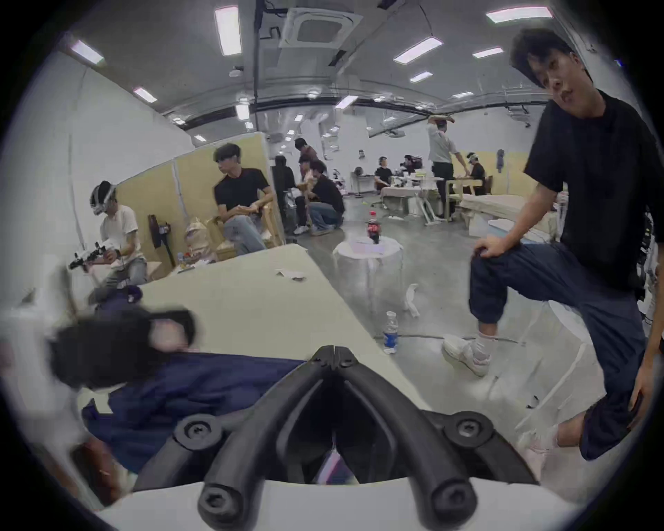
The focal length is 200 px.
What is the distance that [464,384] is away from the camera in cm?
62.2

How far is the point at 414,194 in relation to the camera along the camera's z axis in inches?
126.76

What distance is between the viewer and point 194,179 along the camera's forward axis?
5.148 ft

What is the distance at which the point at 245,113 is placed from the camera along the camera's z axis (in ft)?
14.64

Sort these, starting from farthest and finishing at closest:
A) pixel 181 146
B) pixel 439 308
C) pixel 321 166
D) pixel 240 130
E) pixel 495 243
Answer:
1. pixel 240 130
2. pixel 181 146
3. pixel 321 166
4. pixel 439 308
5. pixel 495 243

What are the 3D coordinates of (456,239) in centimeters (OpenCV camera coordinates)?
(157.4, -33.4, 215.4)

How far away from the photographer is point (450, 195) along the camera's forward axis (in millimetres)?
2563

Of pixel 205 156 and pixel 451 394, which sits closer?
pixel 451 394

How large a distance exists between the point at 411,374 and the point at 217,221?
1794mm

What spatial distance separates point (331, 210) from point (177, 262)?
7.035 ft

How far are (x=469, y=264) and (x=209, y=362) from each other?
77.95 inches

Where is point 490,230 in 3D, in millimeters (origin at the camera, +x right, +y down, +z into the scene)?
(1940, -439, 1881)

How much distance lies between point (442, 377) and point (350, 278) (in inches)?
25.43

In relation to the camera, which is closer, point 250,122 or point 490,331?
point 490,331

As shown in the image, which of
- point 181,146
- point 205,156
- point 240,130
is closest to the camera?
point 205,156

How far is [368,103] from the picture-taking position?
588.7 cm

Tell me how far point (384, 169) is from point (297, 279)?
4286mm

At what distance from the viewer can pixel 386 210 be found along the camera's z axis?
415.2 centimetres

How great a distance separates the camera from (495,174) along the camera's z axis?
2.99m

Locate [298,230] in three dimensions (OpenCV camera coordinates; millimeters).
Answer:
(-557, -592, 3191)

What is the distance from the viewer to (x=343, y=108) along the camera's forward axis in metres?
6.05

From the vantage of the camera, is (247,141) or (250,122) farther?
(250,122)

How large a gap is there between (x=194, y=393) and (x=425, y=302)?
129.1cm
